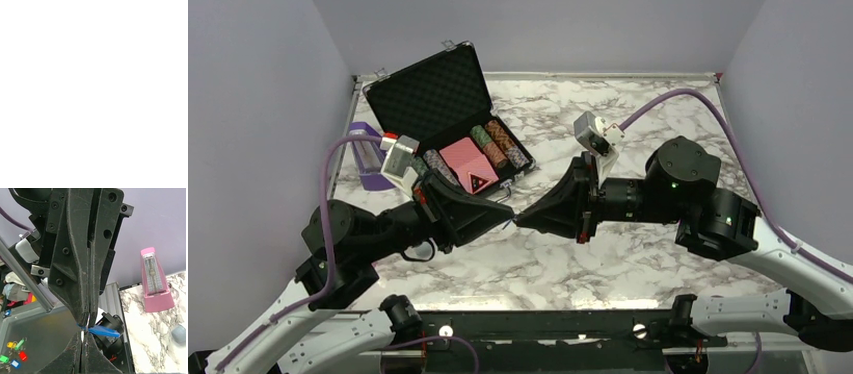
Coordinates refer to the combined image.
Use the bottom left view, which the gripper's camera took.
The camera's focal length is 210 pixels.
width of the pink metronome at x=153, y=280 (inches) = 3
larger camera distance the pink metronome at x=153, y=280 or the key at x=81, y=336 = pink metronome
